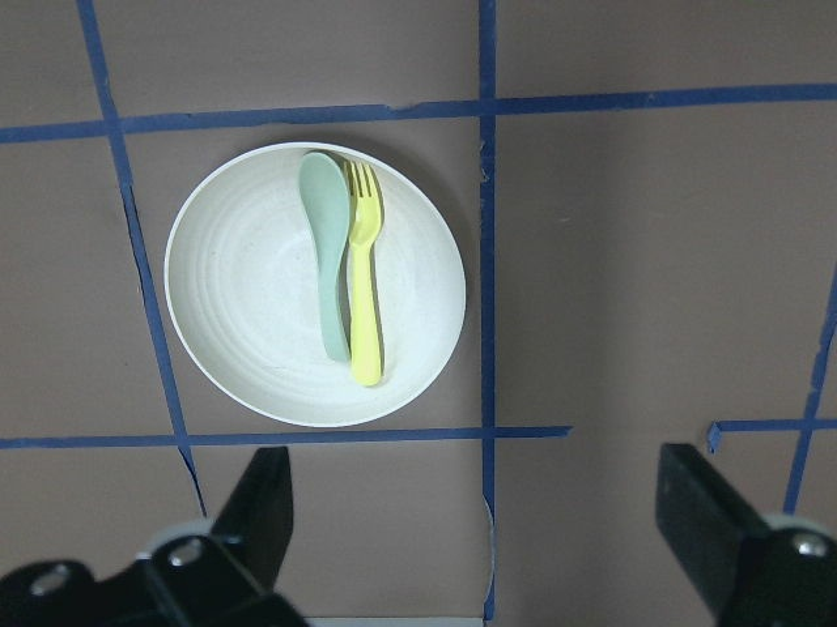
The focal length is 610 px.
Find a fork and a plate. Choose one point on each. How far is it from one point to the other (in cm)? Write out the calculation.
Fork: at (361, 179), depth ≈ 38.8 cm
Plate: at (239, 251), depth ≈ 42.0 cm
Difference across the image ≈ 9.7 cm
Depth difference = 42.0 − 38.8 = 3.2 cm
Straight-line distance = √(difference across the image² + depth difference²) = √(9.7² + 3.2²) = 10.2 cm
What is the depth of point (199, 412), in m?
0.469
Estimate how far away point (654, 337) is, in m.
0.433
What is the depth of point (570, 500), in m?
0.487
